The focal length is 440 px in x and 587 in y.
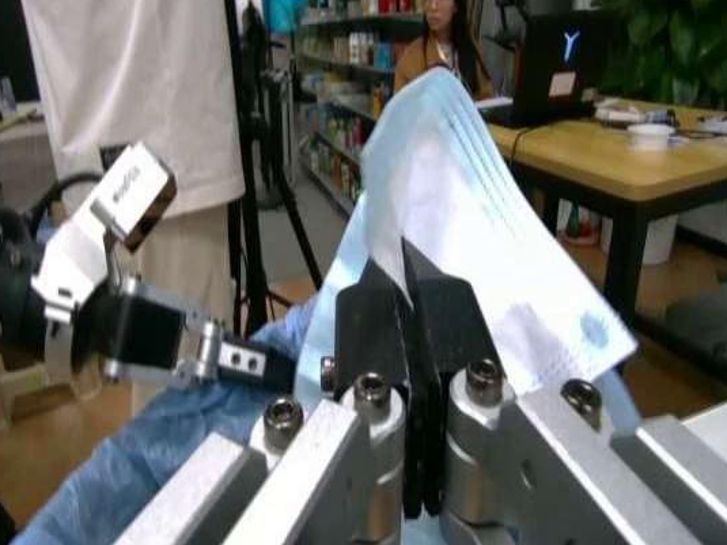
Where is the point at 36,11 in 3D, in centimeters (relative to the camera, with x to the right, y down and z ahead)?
(-50.3, -30.0, 64.7)

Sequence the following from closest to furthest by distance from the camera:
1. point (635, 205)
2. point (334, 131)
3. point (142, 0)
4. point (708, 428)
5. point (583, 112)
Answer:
point (708, 428), point (142, 0), point (635, 205), point (583, 112), point (334, 131)

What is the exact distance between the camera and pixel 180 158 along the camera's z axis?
721 millimetres

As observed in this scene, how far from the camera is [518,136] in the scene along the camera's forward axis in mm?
1237

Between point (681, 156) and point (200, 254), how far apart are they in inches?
43.43

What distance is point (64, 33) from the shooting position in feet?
2.15

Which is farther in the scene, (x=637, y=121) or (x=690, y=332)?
(x=690, y=332)

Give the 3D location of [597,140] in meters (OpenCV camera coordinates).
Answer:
(0.655, -0.278, 1.247)

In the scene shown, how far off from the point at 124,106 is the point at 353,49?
244.2 centimetres

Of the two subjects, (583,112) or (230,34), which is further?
(583,112)

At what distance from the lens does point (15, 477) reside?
56.82 inches

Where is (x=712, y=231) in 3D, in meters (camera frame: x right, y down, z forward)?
(1.911, -0.167, 2.450)

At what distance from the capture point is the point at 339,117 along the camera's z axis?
3.36 meters

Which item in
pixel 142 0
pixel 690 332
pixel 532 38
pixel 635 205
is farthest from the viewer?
pixel 690 332

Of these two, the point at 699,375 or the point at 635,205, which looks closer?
the point at 635,205

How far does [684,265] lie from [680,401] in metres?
1.02

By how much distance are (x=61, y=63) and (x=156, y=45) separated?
5.91 inches

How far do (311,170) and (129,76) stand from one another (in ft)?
10.72

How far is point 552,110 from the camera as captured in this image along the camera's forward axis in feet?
4.76

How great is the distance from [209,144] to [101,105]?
0.17m

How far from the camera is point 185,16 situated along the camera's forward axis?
68.6 centimetres

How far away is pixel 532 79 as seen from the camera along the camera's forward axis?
1357 millimetres

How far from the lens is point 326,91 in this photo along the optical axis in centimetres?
348.7
